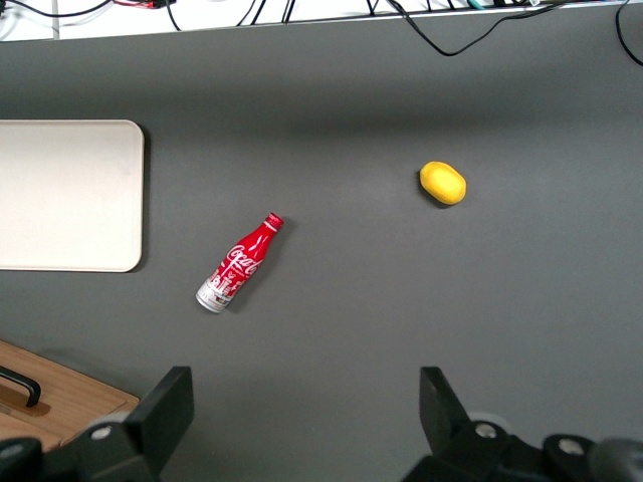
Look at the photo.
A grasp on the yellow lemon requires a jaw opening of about 5.7 cm.
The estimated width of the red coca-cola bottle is 5.3 cm.
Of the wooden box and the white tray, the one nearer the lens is the wooden box.
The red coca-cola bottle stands 4.2 cm high.
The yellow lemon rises 3.9 cm from the table.
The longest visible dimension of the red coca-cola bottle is 19.7 cm.
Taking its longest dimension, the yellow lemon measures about 8.1 cm.
